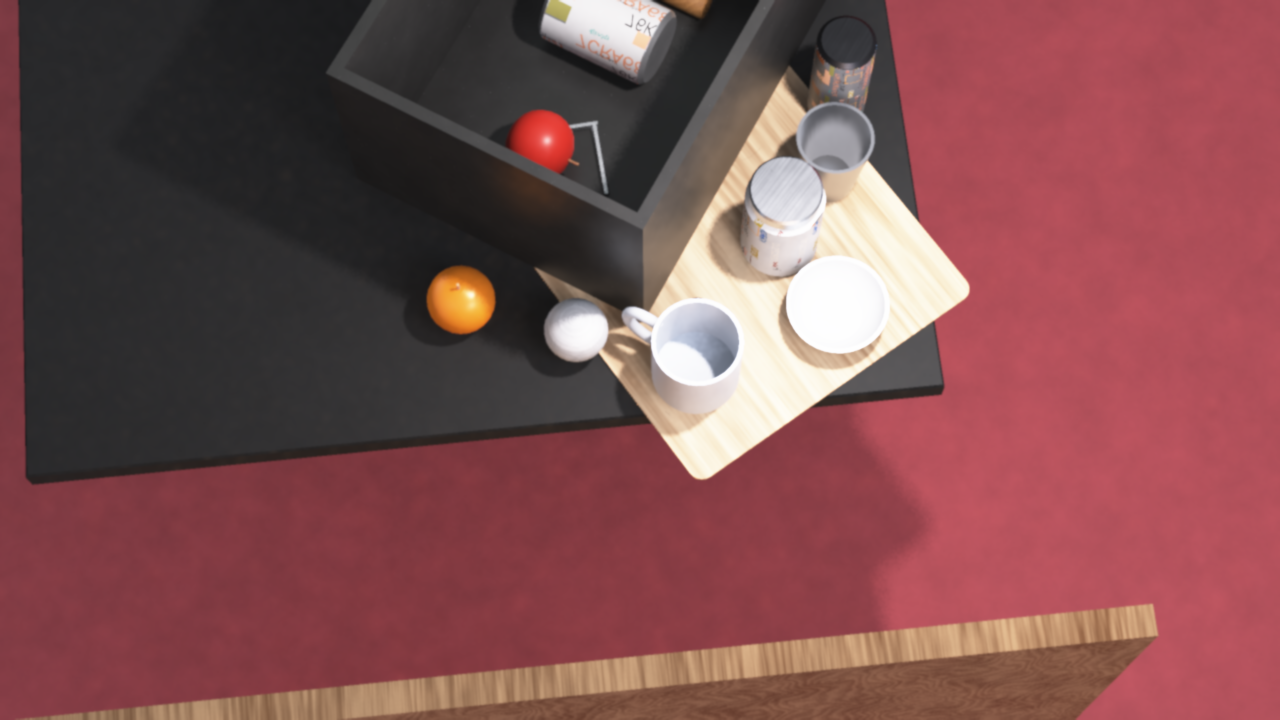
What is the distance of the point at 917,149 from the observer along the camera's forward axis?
2887mm

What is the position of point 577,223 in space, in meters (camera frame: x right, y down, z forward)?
(-0.053, -0.115, 1.934)

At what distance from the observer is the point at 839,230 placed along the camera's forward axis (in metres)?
2.10

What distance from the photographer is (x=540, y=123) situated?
2.07 metres

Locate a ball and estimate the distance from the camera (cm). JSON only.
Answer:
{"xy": [576, 329], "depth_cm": 201.6}

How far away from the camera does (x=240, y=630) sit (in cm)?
269.1

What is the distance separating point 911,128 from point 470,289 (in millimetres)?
1021

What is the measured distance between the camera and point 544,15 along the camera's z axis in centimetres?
210.8

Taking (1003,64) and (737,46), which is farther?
(1003,64)

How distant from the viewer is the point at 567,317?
79.50 inches

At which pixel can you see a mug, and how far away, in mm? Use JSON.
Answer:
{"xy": [692, 353], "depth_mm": 2063}

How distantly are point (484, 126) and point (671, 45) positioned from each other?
193 millimetres

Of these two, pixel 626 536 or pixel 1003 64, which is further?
pixel 1003 64

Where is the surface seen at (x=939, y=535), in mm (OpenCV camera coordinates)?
(355, 208, 2725)

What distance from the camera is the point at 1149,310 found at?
2.82m

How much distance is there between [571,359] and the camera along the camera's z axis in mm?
2035

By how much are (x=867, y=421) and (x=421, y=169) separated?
0.92m

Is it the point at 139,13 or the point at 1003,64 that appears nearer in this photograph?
the point at 139,13

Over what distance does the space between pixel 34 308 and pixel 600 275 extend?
52.0 cm
